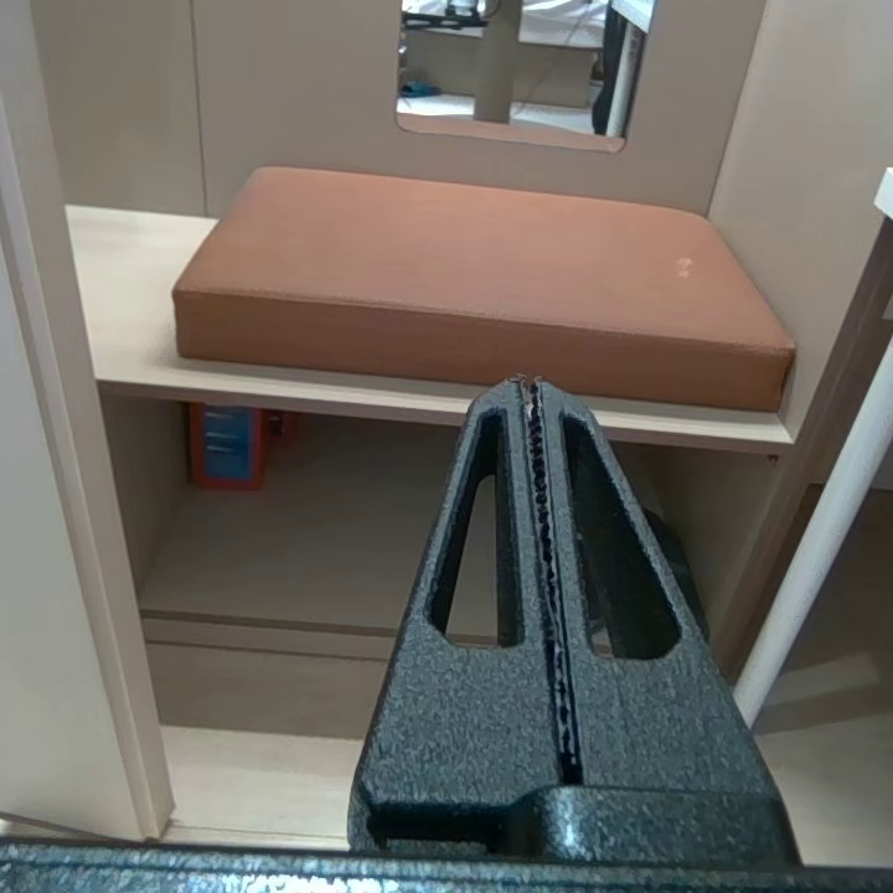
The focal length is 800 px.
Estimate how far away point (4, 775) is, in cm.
84.9
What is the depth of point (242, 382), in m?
0.880
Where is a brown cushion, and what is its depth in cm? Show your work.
Location: (360, 274)
Edges: (194, 258), (772, 312)
Size in the image = √((772 - 194)² + (312 - 258)²) = 581 px
Physical size ≈ 68.3 cm
Depth = focal length × physical size / size in the image = 800 × 68.3 / 581 = 94.0 cm
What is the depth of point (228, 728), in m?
1.013
